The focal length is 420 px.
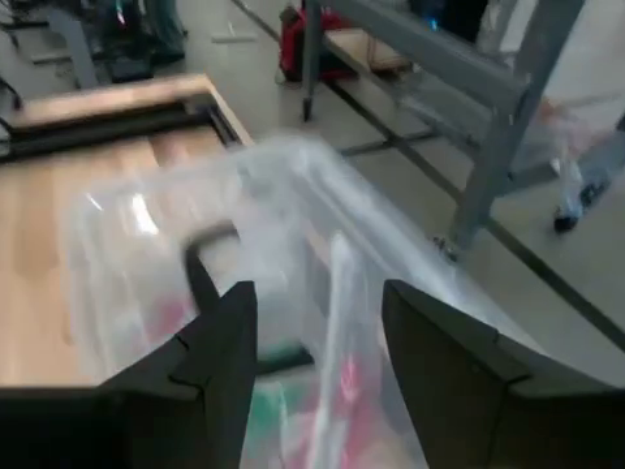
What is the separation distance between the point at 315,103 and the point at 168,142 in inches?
76.47

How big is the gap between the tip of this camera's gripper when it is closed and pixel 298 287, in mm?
108

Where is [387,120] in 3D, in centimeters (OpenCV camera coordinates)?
(39.9, -61.6, 232.7)

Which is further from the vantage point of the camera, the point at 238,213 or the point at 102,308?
the point at 238,213

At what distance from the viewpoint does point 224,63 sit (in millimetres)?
2759

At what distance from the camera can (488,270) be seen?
158.7 centimetres

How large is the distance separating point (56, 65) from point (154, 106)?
2679 millimetres

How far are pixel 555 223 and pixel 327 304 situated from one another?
1.825 metres

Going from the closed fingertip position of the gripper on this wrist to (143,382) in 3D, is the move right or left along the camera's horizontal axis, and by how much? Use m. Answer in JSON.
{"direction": "left", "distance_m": 0.024}

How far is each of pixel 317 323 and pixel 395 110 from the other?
2.378 m

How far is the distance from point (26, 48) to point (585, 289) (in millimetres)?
3573

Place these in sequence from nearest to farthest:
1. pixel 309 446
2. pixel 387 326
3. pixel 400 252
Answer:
pixel 387 326 < pixel 309 446 < pixel 400 252

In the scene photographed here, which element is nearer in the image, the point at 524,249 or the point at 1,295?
the point at 1,295

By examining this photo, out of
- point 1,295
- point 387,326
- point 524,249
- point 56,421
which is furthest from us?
point 524,249

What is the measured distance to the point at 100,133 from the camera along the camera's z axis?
0.576 metres

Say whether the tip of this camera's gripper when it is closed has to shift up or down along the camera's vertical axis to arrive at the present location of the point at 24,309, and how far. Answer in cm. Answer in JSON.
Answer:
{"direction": "down", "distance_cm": 5.3}

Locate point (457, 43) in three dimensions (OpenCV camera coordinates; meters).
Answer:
(0.377, -0.499, 1.135)

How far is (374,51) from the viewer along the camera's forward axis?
1.750 m

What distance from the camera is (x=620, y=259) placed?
66.01 inches

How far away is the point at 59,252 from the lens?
427mm

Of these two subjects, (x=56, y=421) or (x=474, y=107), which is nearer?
(x=56, y=421)

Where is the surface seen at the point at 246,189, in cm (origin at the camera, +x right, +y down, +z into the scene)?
(-4.3, -2.9, 26.9)

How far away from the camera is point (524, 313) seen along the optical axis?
1456 millimetres

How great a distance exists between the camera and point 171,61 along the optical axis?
269.8cm

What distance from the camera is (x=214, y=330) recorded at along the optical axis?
0.243 ft

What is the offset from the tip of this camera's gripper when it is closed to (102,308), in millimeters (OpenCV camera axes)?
(-102, 17, 85)

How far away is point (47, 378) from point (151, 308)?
0.678ft
